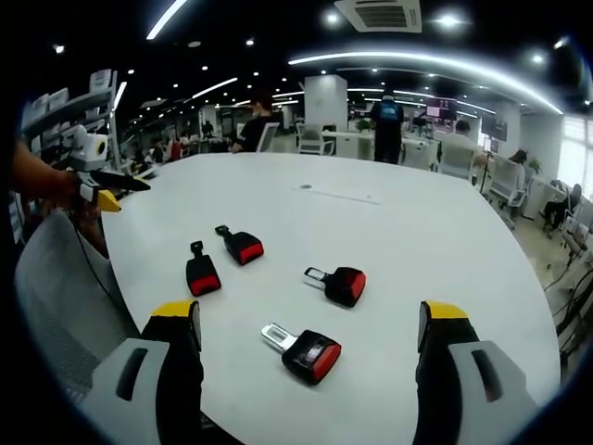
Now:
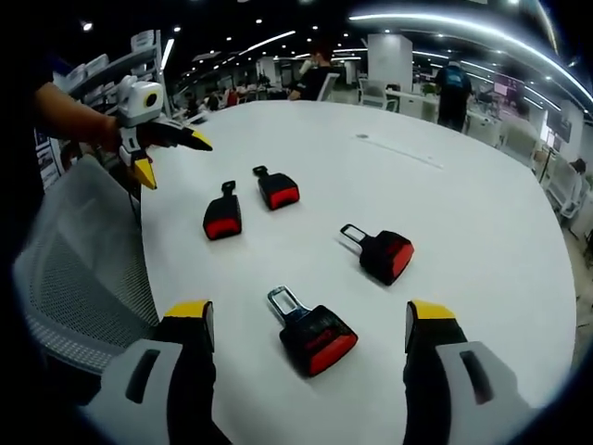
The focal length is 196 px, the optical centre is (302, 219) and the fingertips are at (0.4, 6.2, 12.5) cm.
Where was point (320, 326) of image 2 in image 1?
[310, 344]
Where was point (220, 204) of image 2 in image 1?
[196, 264]
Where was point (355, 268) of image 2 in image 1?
[322, 300]
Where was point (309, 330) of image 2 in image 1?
[303, 348]
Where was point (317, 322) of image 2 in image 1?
[307, 342]
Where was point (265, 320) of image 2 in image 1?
[264, 352]
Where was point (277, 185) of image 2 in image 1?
[243, 243]
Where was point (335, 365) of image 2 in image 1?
[331, 371]
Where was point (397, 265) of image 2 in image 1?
[355, 291]
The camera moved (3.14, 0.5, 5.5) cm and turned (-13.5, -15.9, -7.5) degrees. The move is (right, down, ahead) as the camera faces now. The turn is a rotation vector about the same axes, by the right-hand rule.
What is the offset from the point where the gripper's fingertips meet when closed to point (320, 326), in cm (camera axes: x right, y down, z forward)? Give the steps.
Match in image 1: (310, 344)
Lens distortion: too large to triangulate
Depth by eye ≈ 13.9 cm
Right of the camera ≈ 1.4 cm
Down from the camera ≈ 8.6 cm
From the fingertips = (right, down, depth) − fingertips = (1.4, 8.6, 13.9) − (0.4, 6.2, 12.5) = (1.0, 2.4, 1.4) cm
Between the fingers? no
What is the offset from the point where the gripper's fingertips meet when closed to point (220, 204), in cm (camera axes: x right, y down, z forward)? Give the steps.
Match in image 1: (196, 264)
Lens distortion: too large to triangulate
Depth by eye ≈ 28.0 cm
Right of the camera ≈ -12.4 cm
Down from the camera ≈ -2.3 cm
From the fingertips = (right, down, depth) − fingertips = (-12.4, -2.3, 28.0) − (0.4, 6.2, 12.5) = (-12.8, -8.5, 15.5) cm
Between the fingers? no
